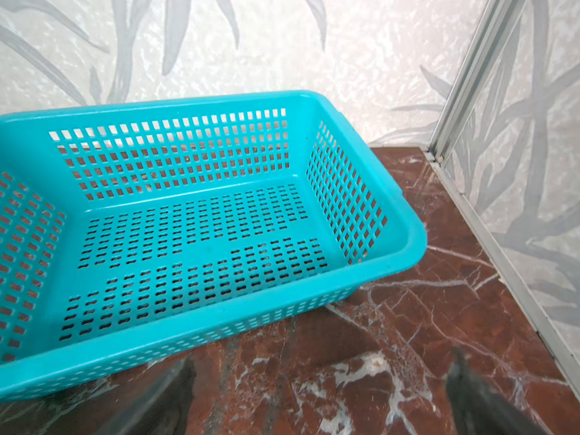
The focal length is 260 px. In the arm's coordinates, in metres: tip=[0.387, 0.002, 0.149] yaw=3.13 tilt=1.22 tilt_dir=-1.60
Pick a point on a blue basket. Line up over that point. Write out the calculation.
Blue basket: pixel (411, 238)
Going straight down, the gripper lands at: (306, 430)
Gap right in the image ≈ 0.073 m
Gap up in the image ≈ 0.094 m
Image right, in the arm's axes = (cos(yaw), sin(yaw)) = (cos(3.13), sin(3.13)) = (-1.000, 0.012)
Image up, in the arm's axes = (-sin(yaw), cos(yaw)) = (-0.012, -1.000)
Move = gap right * image right + gap up * image up = 0.073 * (-1.000, 0.012) + 0.094 * (-0.012, -1.000) = (-0.074, -0.093) m
Target = tip + move = (0.387, 0.002) + (-0.074, -0.093) = (0.313, -0.091) m
Distance to move = sqrt((-0.074)^2 + (-0.093)^2) = 0.119 m
Lined up before moving (within 0.02 m)? 0.119 >= 0.02, so no
